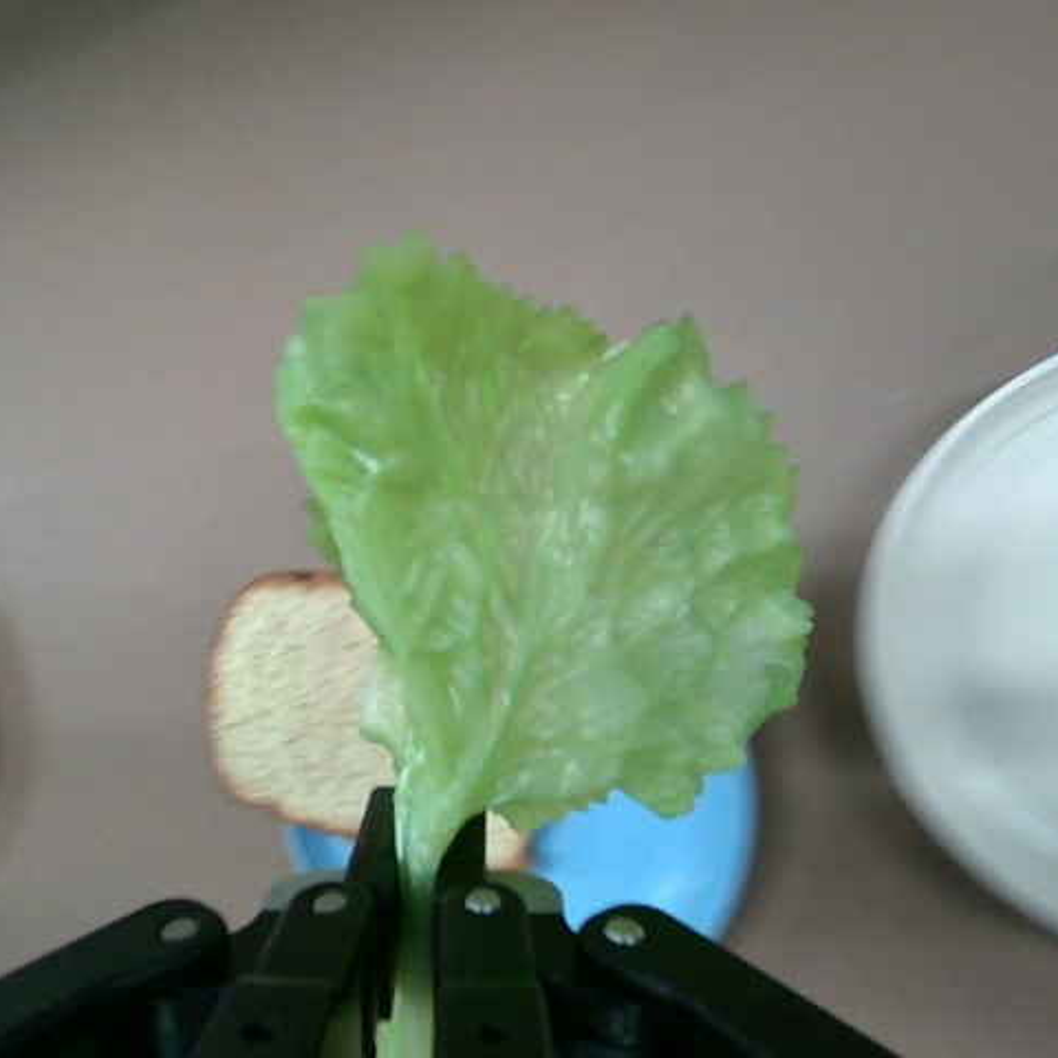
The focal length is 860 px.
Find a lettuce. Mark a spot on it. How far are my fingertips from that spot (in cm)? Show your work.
Where the fingertips would meet: at (432, 843), depth: about 16.4 cm
Lettuce: at (554, 512), depth: about 12.9 cm
Ahead = object depth - fingertip depth = 12.9 - 16.4 = -3.5 cm
Right of the fingertips: about 2.1 cm
Down from the fingertips: about -6.3 cm
Straight-line distance = sqrt(ahead^2 + right^2 + down^2) = sqrt((-3.5)^2 + 2.1^2 + (-6.3)^2) = 7.5 cm
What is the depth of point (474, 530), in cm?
12.7
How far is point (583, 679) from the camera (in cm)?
13.4
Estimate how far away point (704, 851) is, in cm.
31.7
